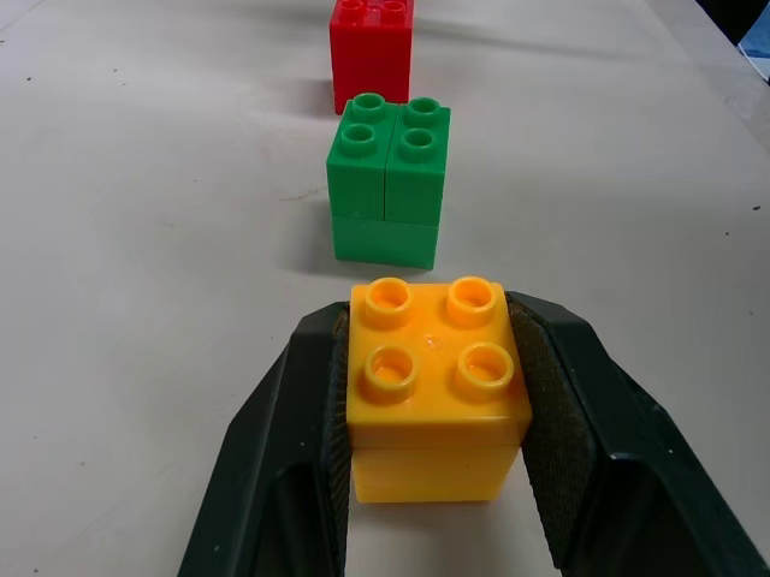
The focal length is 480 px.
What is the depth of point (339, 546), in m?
0.069
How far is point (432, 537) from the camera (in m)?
0.093
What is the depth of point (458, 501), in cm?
9.7
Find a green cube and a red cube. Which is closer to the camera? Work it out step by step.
Green cube: pixel (356, 159), depth ≈ 12.5 cm
Red cube: pixel (369, 30), depth ≈ 17.4 cm
Comparison: 12.5 < 17.4
Closer to the camera: green cube
